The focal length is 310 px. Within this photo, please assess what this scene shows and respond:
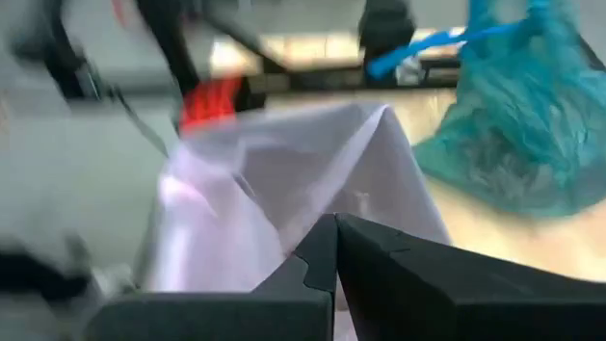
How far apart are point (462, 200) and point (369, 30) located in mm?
300

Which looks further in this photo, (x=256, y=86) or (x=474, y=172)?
(x=256, y=86)

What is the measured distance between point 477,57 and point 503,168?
158 millimetres

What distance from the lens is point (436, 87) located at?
596 mm

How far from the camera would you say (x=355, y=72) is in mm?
598

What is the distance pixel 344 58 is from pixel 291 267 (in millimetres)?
674

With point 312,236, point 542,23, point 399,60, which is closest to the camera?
point 312,236

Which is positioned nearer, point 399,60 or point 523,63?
point 523,63

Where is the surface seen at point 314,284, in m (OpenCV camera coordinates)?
(0.002, 0.022, 0.060)

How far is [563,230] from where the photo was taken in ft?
1.384

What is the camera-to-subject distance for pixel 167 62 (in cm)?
53.8

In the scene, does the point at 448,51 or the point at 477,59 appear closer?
the point at 477,59

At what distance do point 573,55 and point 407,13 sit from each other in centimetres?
23.1

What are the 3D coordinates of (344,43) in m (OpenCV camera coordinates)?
(0.094, -0.289, 0.711)

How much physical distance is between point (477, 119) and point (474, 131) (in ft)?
0.057

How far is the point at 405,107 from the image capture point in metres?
0.586

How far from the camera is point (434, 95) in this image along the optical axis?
594 mm

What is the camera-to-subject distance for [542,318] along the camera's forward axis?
0.034 meters

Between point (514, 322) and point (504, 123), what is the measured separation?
455 mm

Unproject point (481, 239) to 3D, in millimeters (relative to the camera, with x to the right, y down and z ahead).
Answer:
(248, 96, 430)

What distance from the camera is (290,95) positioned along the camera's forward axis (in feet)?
2.034

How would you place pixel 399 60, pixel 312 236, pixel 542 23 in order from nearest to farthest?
pixel 312 236, pixel 542 23, pixel 399 60

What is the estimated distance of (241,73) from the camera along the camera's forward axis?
61.9cm
